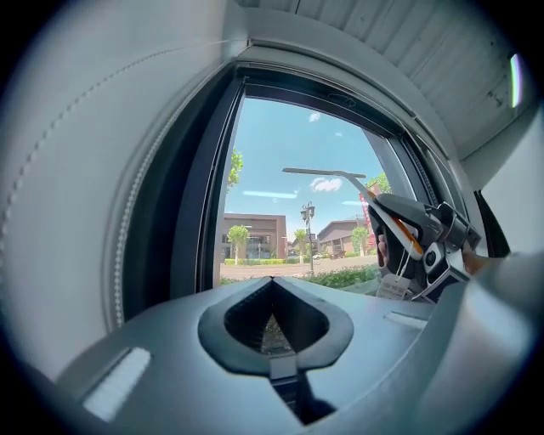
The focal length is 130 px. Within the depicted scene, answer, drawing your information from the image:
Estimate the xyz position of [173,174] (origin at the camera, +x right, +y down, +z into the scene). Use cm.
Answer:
(-11.2, -4.6, 12.3)

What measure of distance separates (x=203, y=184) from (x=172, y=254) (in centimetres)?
8.5

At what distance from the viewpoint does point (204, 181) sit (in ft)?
0.468

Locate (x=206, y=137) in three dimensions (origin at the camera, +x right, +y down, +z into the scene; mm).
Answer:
(-99, -117, 164)

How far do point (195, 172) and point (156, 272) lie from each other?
0.121 metres

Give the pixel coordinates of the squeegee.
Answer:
[328, 173]

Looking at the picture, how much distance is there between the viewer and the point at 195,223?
12.5 centimetres

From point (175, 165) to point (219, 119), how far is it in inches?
4.83

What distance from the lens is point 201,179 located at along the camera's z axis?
0.142 metres

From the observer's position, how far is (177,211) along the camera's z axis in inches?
4.94

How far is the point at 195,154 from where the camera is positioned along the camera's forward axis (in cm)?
15.1

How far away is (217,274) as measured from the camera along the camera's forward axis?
14.1 cm

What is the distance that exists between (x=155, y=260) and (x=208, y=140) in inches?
6.64

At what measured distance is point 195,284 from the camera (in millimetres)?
109

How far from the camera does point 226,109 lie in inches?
7.72
